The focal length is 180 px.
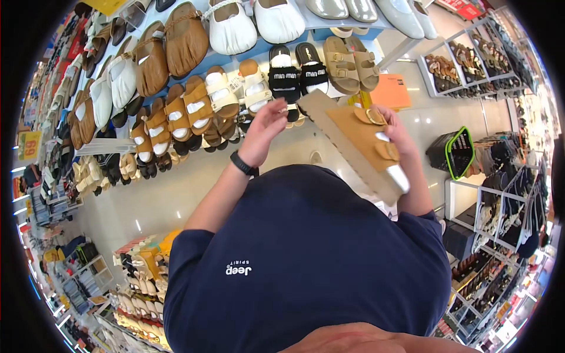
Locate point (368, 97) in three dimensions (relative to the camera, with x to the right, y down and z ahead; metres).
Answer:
(0.434, -0.459, 0.859)

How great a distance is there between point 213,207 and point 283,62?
1.618 ft

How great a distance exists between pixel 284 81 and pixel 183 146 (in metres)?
0.736

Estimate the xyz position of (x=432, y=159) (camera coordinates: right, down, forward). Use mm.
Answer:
(1753, -266, 1693)

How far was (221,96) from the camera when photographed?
1.782 ft

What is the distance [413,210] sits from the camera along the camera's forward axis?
360 millimetres

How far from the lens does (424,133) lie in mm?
1798

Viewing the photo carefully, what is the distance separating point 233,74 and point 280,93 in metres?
0.223

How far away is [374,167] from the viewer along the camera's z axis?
225mm

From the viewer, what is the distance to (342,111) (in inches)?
10.27

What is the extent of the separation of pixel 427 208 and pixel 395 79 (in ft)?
2.949

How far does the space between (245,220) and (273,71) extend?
0.486 meters

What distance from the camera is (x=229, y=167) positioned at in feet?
1.185

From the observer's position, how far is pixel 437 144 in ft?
5.520

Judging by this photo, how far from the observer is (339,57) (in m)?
0.496

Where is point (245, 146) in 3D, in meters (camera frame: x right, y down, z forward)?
(-0.088, -0.069, 0.350)

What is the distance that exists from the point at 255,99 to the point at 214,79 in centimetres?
16.7

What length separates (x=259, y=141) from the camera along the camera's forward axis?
331 millimetres
